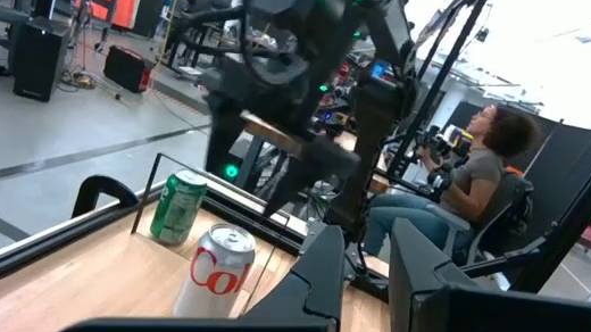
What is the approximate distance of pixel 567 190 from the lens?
10.324 ft

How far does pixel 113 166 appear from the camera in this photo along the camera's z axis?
2.59 m

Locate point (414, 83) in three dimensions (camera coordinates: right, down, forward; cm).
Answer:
(17.3, -11.9, 53.2)

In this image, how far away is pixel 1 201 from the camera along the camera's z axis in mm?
1827

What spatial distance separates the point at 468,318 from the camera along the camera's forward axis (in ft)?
0.14

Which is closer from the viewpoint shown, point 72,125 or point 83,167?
point 83,167

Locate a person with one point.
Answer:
(477,176)

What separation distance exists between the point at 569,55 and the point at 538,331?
5.04 metres

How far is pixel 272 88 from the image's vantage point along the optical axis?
313mm

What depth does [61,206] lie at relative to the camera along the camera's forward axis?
1.98 m

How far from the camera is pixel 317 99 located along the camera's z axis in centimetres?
35.0

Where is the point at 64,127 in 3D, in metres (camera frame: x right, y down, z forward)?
(-1.747, -0.286, 2.843)

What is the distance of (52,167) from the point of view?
2.28 metres

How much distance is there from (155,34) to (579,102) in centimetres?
539.4

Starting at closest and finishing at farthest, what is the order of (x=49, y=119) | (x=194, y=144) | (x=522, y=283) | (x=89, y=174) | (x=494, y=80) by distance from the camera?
(x=522, y=283) < (x=89, y=174) < (x=49, y=119) < (x=194, y=144) < (x=494, y=80)

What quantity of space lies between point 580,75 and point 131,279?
488.2 centimetres

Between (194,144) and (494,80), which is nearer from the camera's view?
(194,144)

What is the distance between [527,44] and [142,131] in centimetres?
424.5
